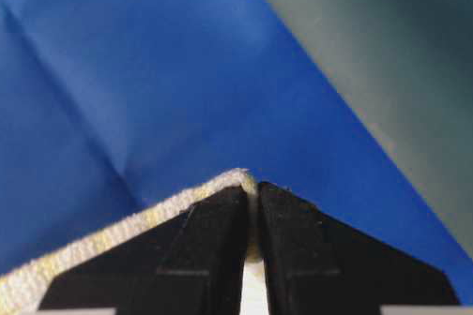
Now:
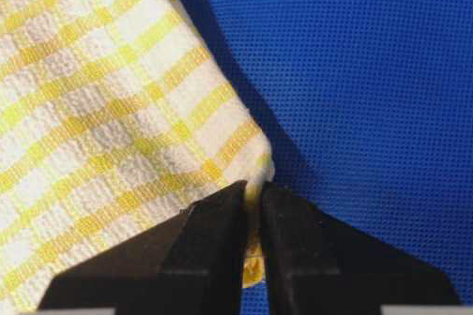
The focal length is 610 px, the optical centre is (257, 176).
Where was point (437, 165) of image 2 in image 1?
hidden
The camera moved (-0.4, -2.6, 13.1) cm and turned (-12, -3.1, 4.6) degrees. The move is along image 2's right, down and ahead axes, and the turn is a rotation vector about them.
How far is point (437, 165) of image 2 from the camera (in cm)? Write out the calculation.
Match in image 1: hidden, so can't triangulate
Depth ~ 17.3 cm
